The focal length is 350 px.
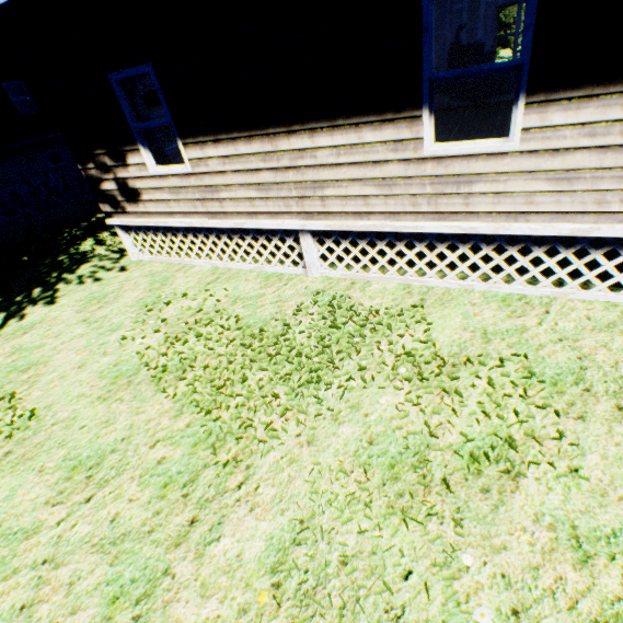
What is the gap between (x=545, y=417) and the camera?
333cm

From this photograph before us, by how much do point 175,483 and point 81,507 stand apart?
3.08ft

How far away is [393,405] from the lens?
149 inches

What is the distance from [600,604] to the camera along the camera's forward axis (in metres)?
2.25

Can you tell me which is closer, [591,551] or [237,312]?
[591,551]

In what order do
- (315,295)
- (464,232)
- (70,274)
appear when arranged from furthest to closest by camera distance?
(70,274)
(315,295)
(464,232)

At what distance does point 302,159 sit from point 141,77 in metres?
5.85

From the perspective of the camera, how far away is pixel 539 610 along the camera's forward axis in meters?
2.29

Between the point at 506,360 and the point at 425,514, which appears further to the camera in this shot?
the point at 506,360

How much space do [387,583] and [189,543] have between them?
1676 millimetres

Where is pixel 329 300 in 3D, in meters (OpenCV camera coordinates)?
(0.29, -0.18, 5.64)

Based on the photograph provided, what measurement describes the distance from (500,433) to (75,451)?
4622mm

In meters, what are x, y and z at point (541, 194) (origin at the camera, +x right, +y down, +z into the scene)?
(2.68, -1.37, 3.97)

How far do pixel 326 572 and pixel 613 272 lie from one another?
4.62m

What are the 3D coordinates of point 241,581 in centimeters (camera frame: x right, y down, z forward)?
(-54, 209, 277)

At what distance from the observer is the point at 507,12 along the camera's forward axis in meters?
31.7

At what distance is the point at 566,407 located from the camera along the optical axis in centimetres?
336

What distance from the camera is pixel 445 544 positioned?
268 centimetres

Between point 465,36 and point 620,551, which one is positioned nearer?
point 620,551

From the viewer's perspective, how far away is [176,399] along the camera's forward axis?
175 inches

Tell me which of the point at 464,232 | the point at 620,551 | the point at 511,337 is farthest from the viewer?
the point at 464,232

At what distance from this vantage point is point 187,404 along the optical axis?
4.40m

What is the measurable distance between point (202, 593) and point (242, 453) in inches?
45.7
